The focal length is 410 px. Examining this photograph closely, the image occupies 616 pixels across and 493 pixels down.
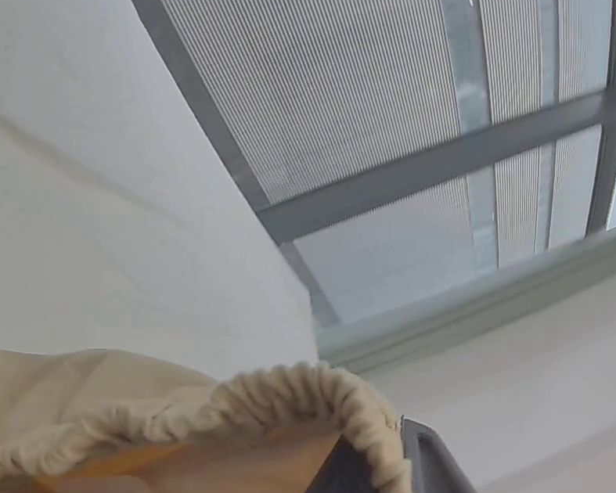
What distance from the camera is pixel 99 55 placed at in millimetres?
698

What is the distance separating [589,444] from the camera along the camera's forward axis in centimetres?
173.6

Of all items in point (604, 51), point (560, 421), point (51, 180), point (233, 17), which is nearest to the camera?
point (51, 180)

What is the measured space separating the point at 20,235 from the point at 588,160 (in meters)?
2.06

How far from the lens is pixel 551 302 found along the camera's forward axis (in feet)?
6.77

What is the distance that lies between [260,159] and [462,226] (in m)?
0.95

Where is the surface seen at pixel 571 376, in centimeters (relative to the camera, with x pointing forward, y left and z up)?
(181.0, -135.8, -72.0)

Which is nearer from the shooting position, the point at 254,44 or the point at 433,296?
the point at 254,44

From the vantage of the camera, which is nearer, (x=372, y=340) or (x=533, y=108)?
(x=533, y=108)

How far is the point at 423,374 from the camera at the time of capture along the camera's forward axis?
2.14 meters

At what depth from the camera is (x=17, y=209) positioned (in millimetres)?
435

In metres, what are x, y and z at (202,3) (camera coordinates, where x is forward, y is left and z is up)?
(1.063, 0.330, 0.694)

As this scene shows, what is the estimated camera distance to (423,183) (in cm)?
149.4

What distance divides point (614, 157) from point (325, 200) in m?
1.43

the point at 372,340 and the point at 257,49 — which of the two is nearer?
the point at 257,49

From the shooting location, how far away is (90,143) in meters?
0.62

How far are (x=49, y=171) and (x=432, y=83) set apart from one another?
1.25m

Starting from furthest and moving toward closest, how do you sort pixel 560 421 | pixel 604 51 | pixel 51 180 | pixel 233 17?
pixel 560 421, pixel 604 51, pixel 233 17, pixel 51 180

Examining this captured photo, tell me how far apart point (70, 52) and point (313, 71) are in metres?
0.83

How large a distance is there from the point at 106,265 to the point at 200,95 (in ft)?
2.82

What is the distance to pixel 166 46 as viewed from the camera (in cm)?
113.0

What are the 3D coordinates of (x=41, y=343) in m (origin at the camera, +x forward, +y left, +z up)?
(0.415, 0.298, -0.109)

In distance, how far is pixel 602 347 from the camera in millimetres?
1821
